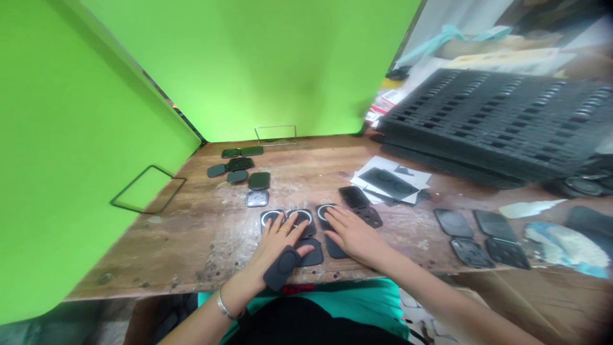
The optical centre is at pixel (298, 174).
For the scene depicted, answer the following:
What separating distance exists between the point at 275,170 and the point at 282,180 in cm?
5.6

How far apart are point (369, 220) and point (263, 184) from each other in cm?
30.2

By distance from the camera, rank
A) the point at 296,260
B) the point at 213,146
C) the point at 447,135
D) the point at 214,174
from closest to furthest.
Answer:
1. the point at 296,260
2. the point at 447,135
3. the point at 214,174
4. the point at 213,146

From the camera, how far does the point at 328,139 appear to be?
60.7 centimetres

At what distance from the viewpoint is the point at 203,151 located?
0.58m

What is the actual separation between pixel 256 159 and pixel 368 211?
39.8 cm

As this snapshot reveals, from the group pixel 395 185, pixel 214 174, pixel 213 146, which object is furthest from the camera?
pixel 213 146

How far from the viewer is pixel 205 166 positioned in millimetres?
514

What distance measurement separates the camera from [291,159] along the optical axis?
52.3cm

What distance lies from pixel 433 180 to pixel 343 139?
342mm

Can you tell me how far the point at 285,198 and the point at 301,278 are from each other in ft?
0.72

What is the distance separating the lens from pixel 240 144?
589 millimetres

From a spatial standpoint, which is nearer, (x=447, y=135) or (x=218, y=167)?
(x=447, y=135)

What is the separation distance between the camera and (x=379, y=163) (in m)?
0.49

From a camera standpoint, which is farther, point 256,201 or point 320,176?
point 320,176

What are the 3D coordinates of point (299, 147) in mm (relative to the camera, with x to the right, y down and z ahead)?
(5, -132, 571)

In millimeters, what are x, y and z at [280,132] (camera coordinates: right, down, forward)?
(-65, -209, 578)

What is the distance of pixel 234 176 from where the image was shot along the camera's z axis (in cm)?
47.3

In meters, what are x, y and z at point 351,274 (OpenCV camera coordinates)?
(0.103, 0.252, 0.290)

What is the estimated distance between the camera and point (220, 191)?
1.451 ft

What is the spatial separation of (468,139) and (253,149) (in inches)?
22.84

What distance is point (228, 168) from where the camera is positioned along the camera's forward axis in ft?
1.63

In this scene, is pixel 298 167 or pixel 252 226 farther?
pixel 298 167
